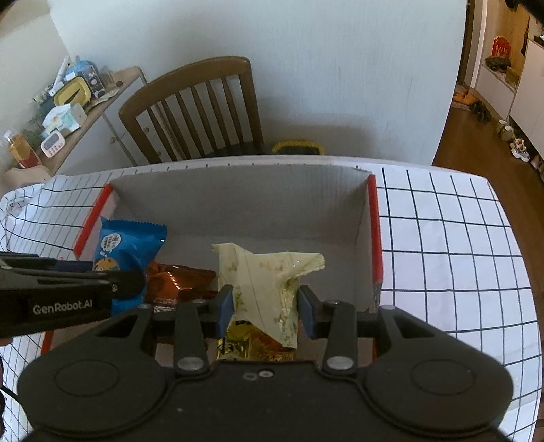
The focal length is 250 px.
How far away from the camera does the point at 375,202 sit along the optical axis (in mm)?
177

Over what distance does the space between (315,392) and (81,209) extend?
1.724 feet

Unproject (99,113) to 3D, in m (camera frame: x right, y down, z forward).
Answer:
(-0.565, -0.399, 0.642)

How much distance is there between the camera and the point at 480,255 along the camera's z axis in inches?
9.15

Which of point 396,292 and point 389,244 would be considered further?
point 389,244

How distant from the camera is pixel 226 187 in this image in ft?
0.779

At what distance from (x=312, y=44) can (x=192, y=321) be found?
943 millimetres

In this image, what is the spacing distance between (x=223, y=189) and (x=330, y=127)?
3.054 ft

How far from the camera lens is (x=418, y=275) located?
0.241 metres

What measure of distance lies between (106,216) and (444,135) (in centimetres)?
203.6

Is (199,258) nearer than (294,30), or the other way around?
(199,258)

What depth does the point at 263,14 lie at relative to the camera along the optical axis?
0.617 metres

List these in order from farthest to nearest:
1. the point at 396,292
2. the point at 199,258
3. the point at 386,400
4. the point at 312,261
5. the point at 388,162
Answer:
the point at 388,162
the point at 199,258
the point at 396,292
the point at 312,261
the point at 386,400

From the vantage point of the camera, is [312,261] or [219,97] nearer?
[312,261]

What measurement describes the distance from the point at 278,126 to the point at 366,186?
0.948 meters

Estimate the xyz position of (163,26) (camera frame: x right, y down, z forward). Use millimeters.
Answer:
(-387, -764, 648)

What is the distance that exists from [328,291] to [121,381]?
0.230 metres

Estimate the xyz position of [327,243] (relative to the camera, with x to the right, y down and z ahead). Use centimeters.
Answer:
(6.7, 1.3, 27.8)

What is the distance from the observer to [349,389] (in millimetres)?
47

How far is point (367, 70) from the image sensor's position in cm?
74.6

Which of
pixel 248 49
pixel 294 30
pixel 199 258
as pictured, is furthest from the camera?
pixel 248 49

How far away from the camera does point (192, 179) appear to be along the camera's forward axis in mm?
235

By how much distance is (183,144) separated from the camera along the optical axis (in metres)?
0.854
